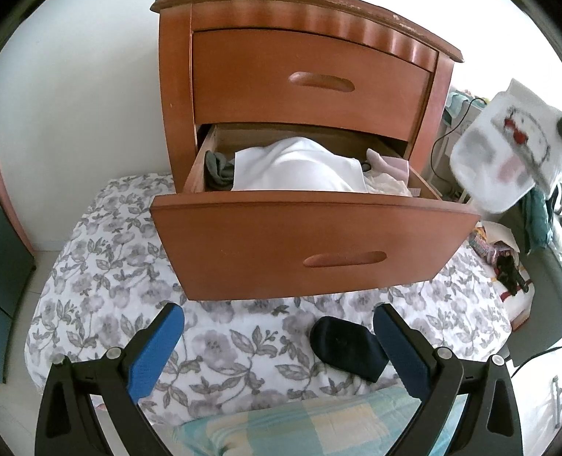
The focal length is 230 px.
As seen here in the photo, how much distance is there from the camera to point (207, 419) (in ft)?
0.712

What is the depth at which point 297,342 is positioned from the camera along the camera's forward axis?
13.84 inches

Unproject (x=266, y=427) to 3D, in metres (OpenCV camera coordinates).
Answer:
(-0.013, 0.196, 0.156)

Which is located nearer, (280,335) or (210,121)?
(210,121)

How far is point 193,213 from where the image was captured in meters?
0.174

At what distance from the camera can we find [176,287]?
1.330ft

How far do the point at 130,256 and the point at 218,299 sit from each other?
1.079 feet

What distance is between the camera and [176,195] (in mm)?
175

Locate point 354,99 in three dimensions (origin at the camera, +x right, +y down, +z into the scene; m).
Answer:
(0.118, -0.208, 0.307)

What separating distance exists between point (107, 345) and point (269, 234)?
1.282ft

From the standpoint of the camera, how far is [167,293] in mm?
392

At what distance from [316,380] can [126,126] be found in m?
0.899

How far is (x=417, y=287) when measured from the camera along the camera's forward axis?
1.488 feet

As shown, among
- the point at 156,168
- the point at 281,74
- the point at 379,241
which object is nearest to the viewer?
the point at 379,241

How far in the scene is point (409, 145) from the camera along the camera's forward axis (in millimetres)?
372

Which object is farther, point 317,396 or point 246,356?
point 246,356

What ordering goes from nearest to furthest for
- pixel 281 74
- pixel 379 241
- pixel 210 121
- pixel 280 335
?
pixel 379 241 < pixel 281 74 < pixel 210 121 < pixel 280 335

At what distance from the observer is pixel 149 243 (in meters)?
0.478

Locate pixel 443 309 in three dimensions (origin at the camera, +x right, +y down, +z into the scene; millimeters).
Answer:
(390, 188, 407)

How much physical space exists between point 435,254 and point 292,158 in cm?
24.6

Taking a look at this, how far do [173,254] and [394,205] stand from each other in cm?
22.0

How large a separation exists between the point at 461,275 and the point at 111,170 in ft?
4.143

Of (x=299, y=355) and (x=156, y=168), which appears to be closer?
(x=299, y=355)
